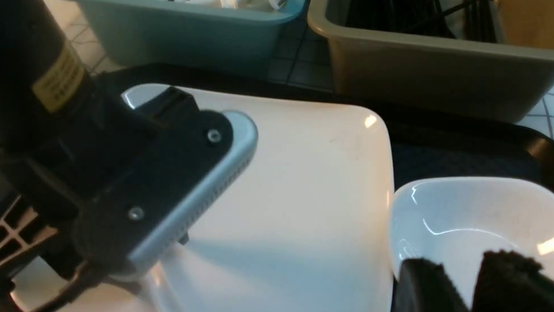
What's the depth to pixel <485, 221> (centimetres)?

38.4 cm.

What's the depth to pixel <197, 73> (centimetres)?

50.6 cm.

What's the depth to pixel <176, 18> (centimetres)?

45.4 cm.

What's the depth to pixel <16, 129> (centimetres)?

18.8 cm.

What's the depth to pixel <155, 184> (centimetres)?

20.5 cm.

